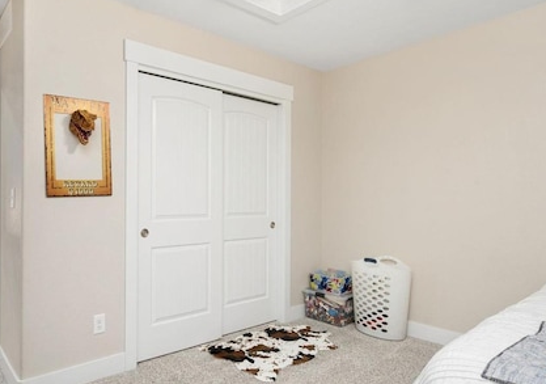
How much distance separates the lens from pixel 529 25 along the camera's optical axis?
9.38 feet

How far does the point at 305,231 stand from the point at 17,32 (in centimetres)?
273

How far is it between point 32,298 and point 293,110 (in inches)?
104

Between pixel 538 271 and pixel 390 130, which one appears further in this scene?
pixel 390 130

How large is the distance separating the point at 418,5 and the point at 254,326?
2.65 metres

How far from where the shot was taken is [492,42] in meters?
2.99

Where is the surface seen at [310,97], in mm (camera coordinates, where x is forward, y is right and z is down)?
(3881, 336, -889)

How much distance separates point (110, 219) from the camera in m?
2.34

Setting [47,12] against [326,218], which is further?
[326,218]

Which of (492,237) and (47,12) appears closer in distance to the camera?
(47,12)

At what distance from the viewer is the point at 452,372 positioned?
1.00 metres

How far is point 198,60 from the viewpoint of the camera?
2.88m

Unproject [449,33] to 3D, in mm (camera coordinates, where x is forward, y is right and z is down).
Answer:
(3179, 1279, -1159)

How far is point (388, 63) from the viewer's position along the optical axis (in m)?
3.53

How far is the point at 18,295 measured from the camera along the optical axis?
78.2 inches

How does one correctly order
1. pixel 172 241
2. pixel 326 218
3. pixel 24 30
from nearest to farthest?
pixel 24 30
pixel 172 241
pixel 326 218

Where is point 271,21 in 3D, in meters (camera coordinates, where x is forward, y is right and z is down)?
(2.86, -0.03, -1.19)

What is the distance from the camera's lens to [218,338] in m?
2.98

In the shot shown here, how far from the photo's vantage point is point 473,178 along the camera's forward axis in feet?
9.97

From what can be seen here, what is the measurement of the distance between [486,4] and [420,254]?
1771 millimetres

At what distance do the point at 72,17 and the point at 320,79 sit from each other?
2.38m

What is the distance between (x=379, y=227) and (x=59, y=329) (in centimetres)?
263

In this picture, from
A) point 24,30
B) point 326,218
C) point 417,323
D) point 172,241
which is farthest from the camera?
point 326,218
